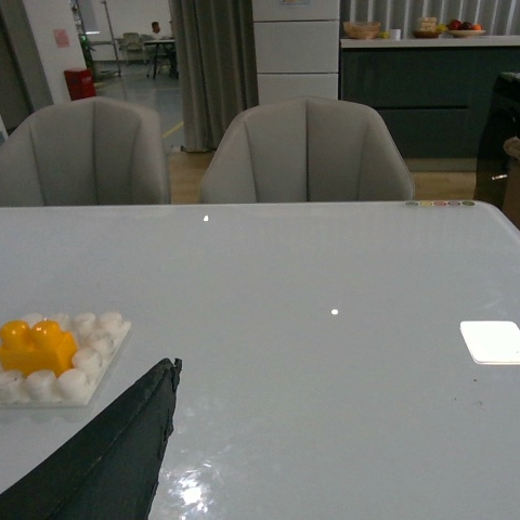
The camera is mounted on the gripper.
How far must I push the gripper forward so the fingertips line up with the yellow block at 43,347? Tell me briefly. 0.252 metres or so.
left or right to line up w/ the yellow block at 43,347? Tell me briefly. Should be left.
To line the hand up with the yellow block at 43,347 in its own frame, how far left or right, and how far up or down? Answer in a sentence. Move the gripper 0.265 metres to the left and 0.215 metres down.
